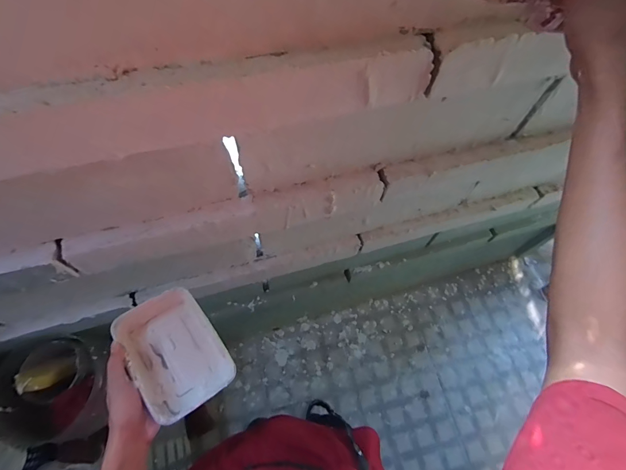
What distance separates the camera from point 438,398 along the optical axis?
57.49 inches

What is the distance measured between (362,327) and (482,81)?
130.7 centimetres

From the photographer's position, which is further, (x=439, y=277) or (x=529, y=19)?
(x=439, y=277)

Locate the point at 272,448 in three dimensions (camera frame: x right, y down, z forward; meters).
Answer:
(-0.061, 0.322, 0.484)

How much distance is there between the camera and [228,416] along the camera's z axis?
133.7cm

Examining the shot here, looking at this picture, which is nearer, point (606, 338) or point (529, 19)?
point (606, 338)

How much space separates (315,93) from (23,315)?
85.1 centimetres

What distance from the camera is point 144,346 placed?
18.75 inches

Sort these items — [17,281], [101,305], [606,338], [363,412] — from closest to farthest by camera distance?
[606,338]
[17,281]
[101,305]
[363,412]

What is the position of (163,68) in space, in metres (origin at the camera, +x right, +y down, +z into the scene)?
(-0.171, -0.191, 0.367)

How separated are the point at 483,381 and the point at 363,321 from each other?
1.979ft

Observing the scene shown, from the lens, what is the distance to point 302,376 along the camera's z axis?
146.7 centimetres

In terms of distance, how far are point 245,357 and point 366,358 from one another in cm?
56.5

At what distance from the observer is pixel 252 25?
361mm

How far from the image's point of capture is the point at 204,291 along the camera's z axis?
84.3 centimetres

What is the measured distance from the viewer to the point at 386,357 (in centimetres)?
152.4

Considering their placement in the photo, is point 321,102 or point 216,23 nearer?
point 216,23

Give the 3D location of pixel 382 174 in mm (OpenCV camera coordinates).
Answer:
(144, -125, 666)

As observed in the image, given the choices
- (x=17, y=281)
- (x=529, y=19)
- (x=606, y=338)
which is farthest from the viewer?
(x=17, y=281)

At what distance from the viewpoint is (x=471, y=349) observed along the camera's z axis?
61.90 inches

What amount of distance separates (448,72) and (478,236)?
99.5 cm

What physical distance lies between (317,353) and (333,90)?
1334 mm

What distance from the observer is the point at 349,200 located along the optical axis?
0.666 meters
